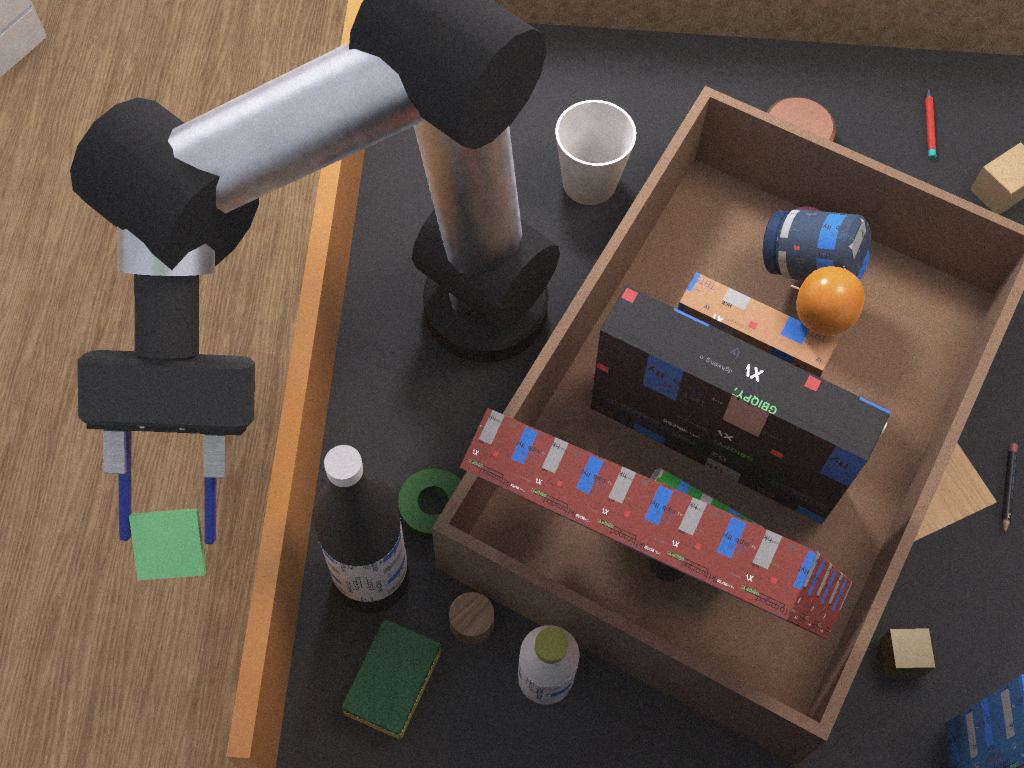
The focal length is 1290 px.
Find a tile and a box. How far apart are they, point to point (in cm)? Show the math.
Tile: at (167, 544), depth ≈ 114.1 cm
Box: at (660, 522), depth ≈ 102.4 cm
Gap across the image ≈ 42.3 cm
Depth gap = 114.1 − 102.4 = 11.7 cm
Distance = √(gap across the image² + depth gap²) = √(42.3² + 11.7²) = 43.9 cm
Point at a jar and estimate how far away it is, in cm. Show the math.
Pixel: (815, 243)
Edges: (763, 241), (869, 250)
Span in the image = √((869 − 763)² + (250 − 241)²) = 106 px
True span ≈ 11.2 cm
Depth = focal length × true span ÷ span in the image = 1290 × 11.2 ÷ 106 = 136.3 cm
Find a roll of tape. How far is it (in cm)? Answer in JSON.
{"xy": [419, 490], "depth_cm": 133.2}
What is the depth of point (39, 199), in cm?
252.8
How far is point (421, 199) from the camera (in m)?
1.513
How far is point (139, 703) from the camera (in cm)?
210.2
